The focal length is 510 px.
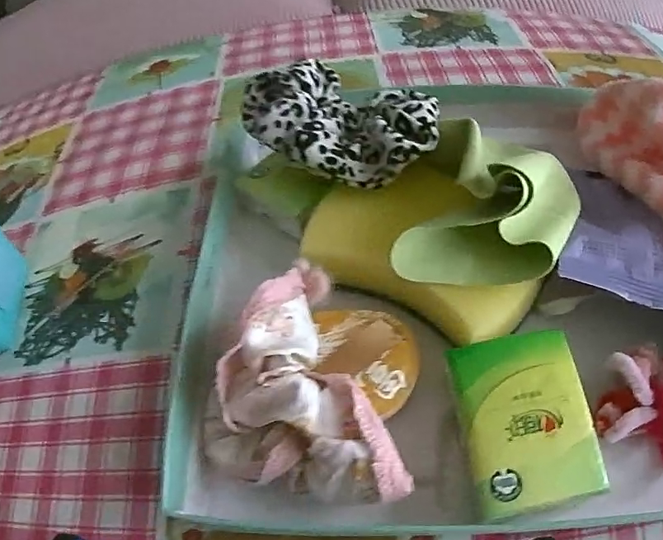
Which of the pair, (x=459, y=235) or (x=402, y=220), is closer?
(x=459, y=235)

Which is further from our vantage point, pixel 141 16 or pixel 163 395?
pixel 141 16

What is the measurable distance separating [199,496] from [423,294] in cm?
11.4

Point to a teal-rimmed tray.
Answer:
(183,386)

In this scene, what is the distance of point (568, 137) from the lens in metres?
0.273

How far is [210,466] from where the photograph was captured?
182 millimetres

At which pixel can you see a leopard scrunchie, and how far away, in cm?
(340, 125), 22.2 cm

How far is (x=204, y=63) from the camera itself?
0.397m

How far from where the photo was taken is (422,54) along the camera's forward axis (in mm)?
361

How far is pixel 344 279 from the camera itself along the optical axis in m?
0.208

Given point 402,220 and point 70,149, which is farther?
point 70,149

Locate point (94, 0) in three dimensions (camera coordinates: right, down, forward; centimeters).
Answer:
(-33.4, -42.7, 62.7)

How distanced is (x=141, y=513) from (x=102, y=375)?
73 mm

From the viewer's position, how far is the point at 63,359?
232 millimetres

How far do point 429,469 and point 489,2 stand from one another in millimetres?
470

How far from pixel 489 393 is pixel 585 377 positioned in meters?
0.053

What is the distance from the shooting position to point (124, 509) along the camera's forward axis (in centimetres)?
17.9

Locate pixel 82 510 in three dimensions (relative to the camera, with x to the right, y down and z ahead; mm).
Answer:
(-107, 99, 180)

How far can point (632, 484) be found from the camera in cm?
15.5
